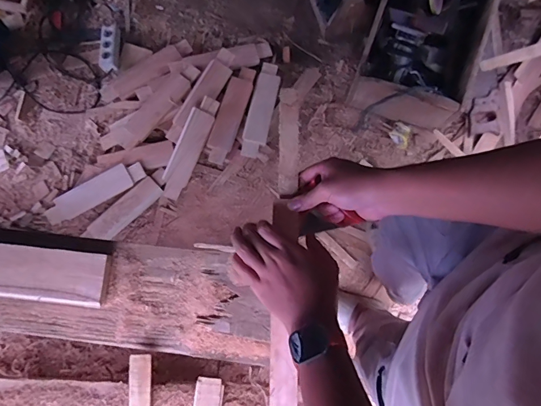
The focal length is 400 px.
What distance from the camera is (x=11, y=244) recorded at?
608mm

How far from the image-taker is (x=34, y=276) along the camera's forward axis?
0.588m

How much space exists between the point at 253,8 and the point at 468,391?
1.436m

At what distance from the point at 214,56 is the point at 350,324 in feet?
3.197

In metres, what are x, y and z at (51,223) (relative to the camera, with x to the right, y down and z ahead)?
(-0.706, 0.065, 1.288)

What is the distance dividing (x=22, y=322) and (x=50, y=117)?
96.1 centimetres

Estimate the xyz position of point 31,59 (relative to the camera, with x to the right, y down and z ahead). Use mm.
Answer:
(-823, -493, 1376)

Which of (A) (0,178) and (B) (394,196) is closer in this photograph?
(B) (394,196)

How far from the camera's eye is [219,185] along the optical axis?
1.330 m

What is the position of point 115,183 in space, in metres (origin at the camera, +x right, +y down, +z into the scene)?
(-0.508, -0.064, 1.310)

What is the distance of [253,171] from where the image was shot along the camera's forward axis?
132.6cm

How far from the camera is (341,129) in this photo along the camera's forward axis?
1.353 m

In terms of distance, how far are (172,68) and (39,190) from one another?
23.51 inches

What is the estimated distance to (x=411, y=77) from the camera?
1.222 meters

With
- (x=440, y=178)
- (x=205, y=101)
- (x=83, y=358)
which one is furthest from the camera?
(x=205, y=101)

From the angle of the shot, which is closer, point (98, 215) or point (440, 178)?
point (440, 178)

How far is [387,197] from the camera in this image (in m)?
0.484

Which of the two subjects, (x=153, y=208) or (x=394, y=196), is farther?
(x=153, y=208)

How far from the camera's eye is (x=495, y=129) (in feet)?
4.246

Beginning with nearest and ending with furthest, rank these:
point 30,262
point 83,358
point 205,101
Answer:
point 30,262, point 83,358, point 205,101

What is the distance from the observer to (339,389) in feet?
1.370

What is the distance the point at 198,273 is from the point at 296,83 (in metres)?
0.967

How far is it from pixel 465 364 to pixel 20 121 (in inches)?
57.87
